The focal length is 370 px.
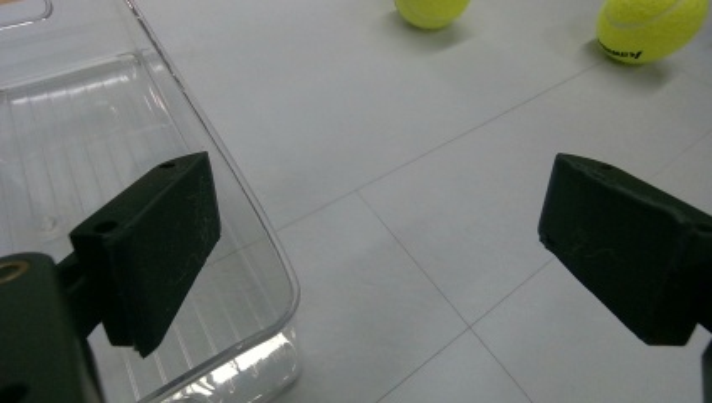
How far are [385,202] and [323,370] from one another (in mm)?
92

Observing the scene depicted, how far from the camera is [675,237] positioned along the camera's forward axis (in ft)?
0.205

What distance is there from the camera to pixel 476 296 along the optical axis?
6.96 inches

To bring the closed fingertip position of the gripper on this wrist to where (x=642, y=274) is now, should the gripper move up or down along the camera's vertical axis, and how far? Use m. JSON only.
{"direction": "down", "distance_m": 0.019}

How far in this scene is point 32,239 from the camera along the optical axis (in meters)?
0.175

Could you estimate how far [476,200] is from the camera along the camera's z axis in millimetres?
210

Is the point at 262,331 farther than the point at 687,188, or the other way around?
the point at 687,188

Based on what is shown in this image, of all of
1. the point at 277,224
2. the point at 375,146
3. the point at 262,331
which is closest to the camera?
the point at 262,331

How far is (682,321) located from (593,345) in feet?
0.398

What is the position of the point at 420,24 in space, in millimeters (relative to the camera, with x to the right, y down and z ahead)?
(53, -144, 295)

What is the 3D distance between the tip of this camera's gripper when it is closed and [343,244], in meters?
0.084

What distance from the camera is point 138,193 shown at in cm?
7.3

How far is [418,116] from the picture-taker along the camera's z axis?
0.246 meters

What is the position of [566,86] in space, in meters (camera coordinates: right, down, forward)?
(0.162, -0.089, 0.279)

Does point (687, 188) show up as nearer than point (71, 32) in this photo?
Yes

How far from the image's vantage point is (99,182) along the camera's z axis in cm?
19.7

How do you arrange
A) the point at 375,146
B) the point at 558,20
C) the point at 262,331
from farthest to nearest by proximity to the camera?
1. the point at 558,20
2. the point at 375,146
3. the point at 262,331

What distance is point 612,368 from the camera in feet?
0.533

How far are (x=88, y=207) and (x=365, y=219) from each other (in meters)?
0.144

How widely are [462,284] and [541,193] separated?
0.082 meters

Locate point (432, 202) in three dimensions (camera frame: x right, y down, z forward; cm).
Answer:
(4.3, 0.0, 20.7)

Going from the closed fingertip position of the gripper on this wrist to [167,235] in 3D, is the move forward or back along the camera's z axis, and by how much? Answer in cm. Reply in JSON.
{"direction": "back", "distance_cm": 3.4}

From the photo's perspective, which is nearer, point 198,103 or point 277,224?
point 277,224

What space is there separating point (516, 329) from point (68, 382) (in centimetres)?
17.1

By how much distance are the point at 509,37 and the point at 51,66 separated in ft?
1.157

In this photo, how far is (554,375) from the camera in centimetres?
15.9

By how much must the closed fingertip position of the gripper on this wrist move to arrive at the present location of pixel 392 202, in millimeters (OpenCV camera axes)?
(16, 5, 97)
